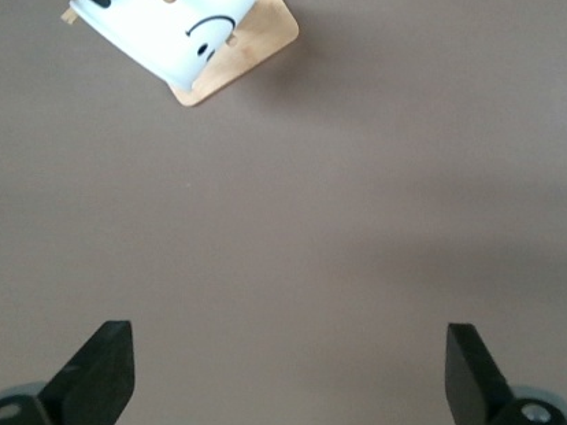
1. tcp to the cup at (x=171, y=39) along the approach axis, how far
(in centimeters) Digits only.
17.1
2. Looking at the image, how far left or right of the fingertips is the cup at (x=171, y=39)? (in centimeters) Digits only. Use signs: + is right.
-8.3
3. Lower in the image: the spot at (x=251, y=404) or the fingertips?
the spot at (x=251, y=404)
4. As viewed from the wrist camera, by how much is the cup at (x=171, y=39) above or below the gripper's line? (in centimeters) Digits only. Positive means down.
-11.6
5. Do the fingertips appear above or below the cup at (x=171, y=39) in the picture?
below
